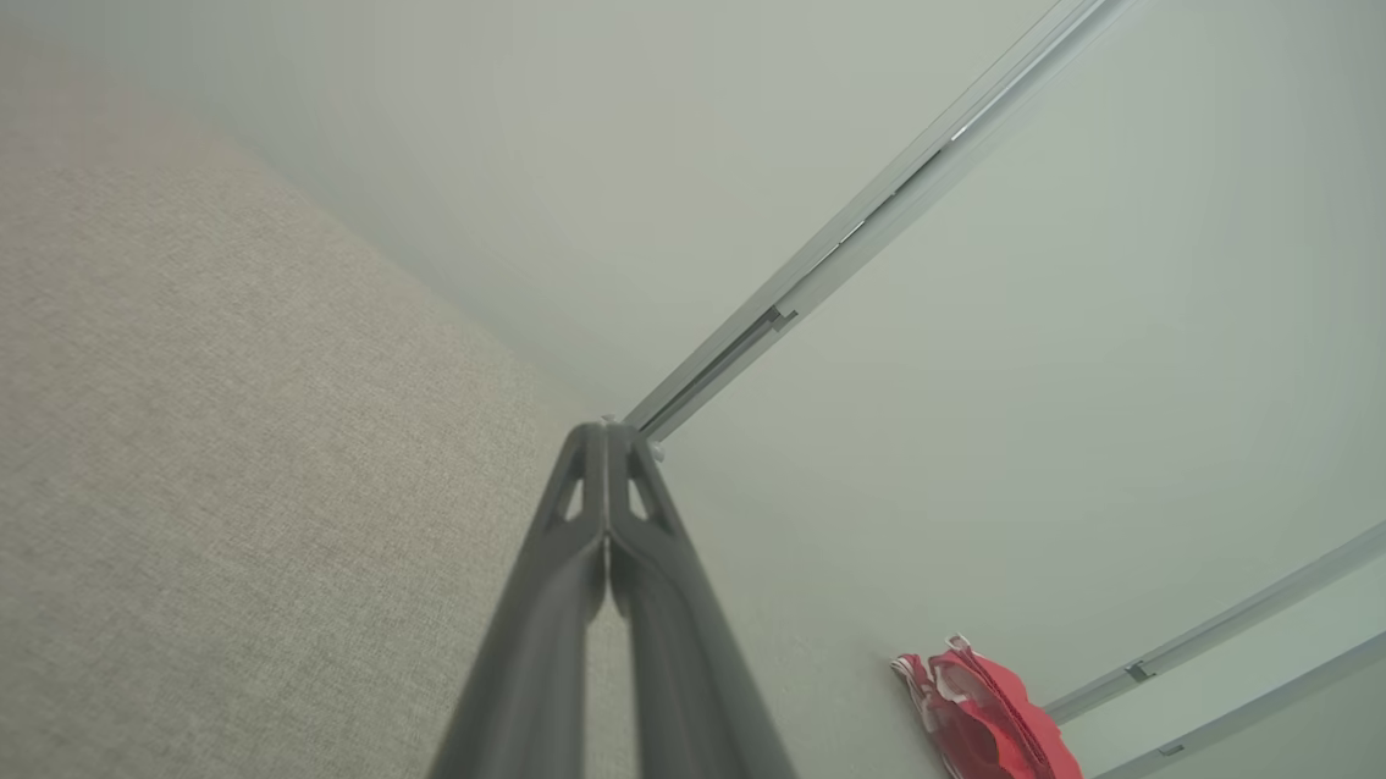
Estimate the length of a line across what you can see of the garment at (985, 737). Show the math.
Actual size ≈ 8.5 cm
Opposite edges: (942, 759), (1043, 709)
Size in pixels = √((1043 - 942)² + (759 - 709)²) = 113 px
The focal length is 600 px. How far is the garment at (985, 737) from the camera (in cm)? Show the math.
Depth = focal length · actual size / size in pixels = 600 · 8.5 / 113 = 45.1 cm
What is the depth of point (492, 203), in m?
0.666
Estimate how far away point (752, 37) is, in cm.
60.6
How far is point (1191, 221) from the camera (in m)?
0.725
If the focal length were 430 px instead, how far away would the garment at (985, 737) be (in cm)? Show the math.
Depth = focal length · actual size / size in pixels = 430 · 8.5 / 113 = 32.3 cm
